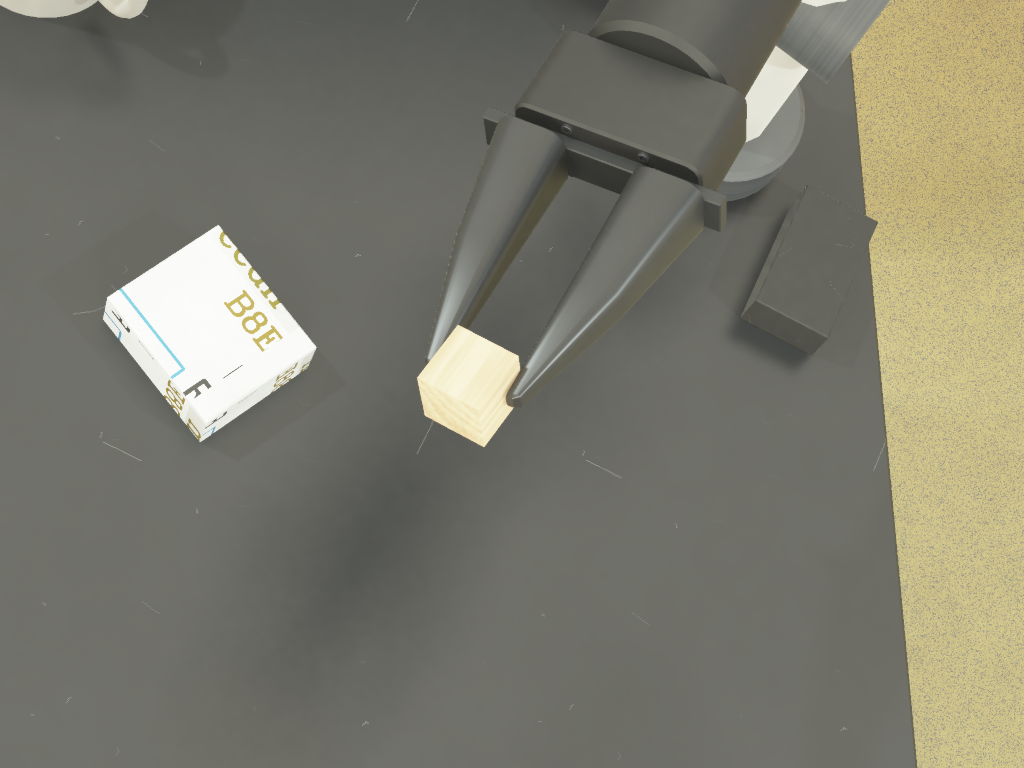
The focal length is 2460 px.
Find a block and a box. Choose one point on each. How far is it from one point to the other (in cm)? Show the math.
Block: pixel (468, 385), depth ≈ 92.8 cm
Box: pixel (208, 332), depth ≈ 123.5 cm
Difference across the image ≈ 13.9 cm
Depth difference = 123.5 - 92.8 = 30.7 cm
Distance = sqrt(difference across the image^2 + depth difference^2) = sqrt(13.9^2 + 30.7^2) = 33.7 cm
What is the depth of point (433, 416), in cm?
95.1
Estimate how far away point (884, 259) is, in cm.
238.6
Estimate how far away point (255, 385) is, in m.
1.232
